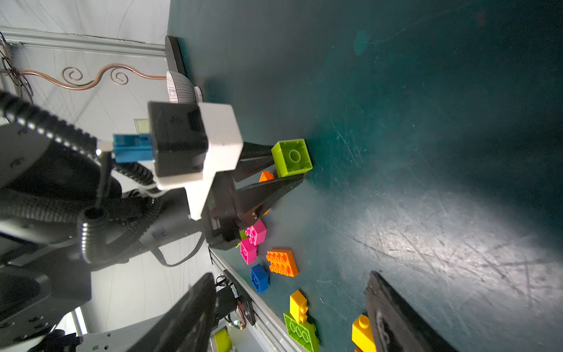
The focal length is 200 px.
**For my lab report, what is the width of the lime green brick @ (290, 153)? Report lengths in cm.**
Roughly 3.6 cm.

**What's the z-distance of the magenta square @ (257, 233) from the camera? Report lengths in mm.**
Roughly 325 mm.

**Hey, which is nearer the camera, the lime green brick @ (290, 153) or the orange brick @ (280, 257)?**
The lime green brick.

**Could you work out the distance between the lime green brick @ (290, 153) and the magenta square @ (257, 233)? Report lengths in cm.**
Roughly 17.8 cm.

